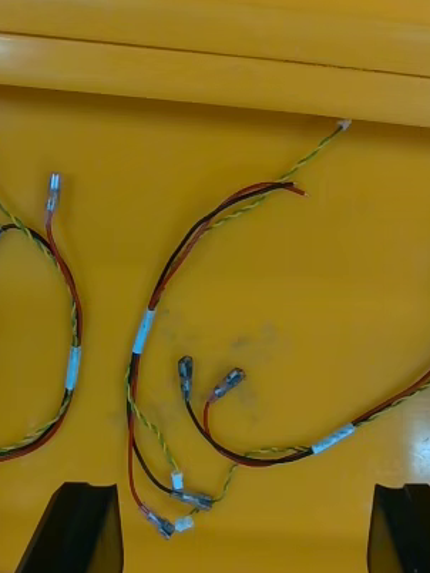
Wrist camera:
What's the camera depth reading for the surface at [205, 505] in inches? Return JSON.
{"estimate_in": 12.1}
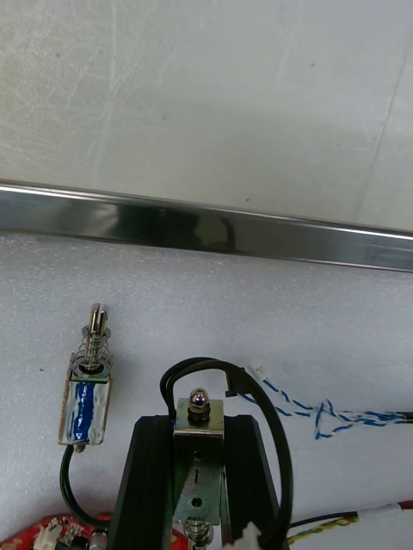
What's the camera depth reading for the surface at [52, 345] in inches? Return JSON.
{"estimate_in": 4.9}
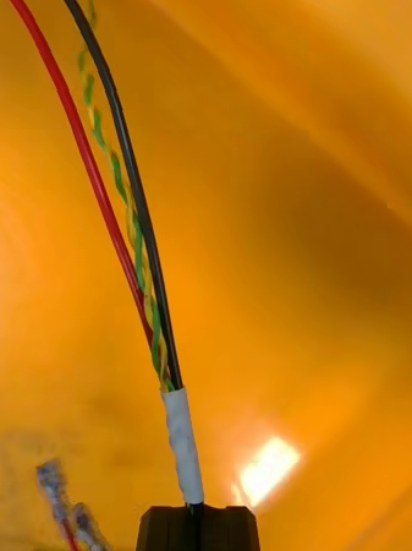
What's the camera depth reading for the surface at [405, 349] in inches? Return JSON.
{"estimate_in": 6.4}
